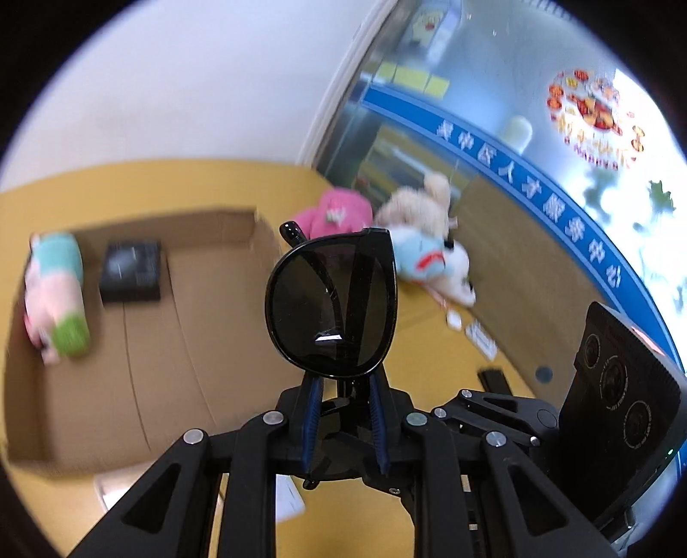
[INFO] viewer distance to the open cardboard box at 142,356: 10.4 in
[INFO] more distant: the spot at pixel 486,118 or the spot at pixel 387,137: the spot at pixel 387,137
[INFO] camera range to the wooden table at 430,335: 21.9 in
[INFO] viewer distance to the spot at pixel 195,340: 12.6 in
